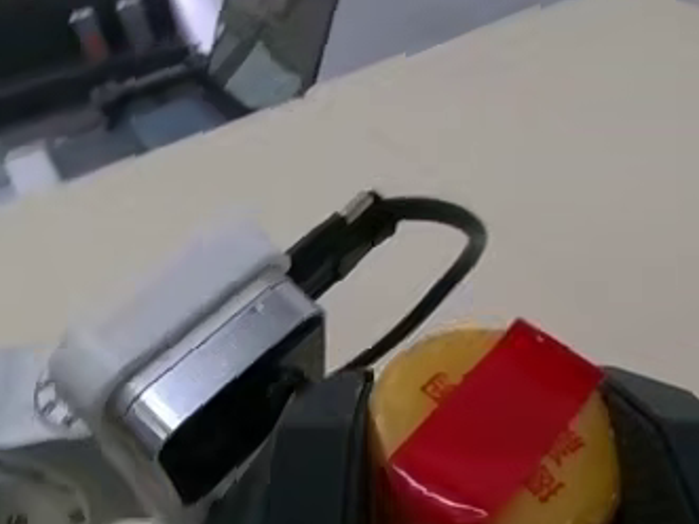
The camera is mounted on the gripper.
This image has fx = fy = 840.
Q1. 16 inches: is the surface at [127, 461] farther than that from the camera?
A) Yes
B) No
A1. B

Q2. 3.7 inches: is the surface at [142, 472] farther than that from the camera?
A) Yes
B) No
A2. A

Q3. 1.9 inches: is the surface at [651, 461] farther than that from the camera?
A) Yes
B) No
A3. A

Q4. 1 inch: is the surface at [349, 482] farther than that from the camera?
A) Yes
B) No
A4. A

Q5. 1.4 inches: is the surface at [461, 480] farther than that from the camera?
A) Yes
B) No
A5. A

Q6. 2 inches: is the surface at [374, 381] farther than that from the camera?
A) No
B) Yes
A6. B

